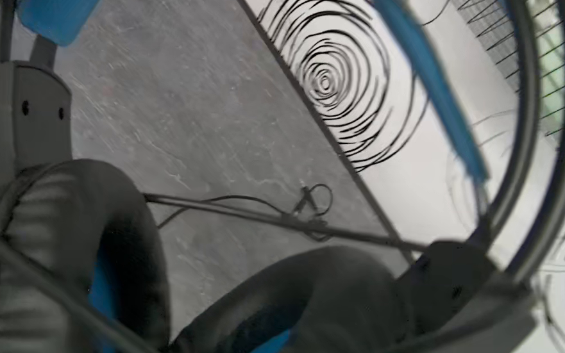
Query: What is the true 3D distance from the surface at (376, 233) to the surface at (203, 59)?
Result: Between the surface at (376, 233) and the surface at (203, 59), the distance is 353 mm.
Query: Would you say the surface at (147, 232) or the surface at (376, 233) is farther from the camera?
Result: As for the surface at (147, 232) and the surface at (376, 233), the farther away is the surface at (376, 233).
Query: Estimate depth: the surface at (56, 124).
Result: From the lens, the surface at (56, 124) is about 145 mm away.
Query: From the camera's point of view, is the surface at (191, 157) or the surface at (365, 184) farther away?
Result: Of the surface at (365, 184) and the surface at (191, 157), the camera is farther from the surface at (365, 184).
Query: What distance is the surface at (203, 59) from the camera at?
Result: The surface at (203, 59) has a depth from the camera of 625 mm.
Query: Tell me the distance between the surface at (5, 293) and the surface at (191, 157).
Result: A string stretched from the surface at (5, 293) to the surface at (191, 157) would measure 453 mm.
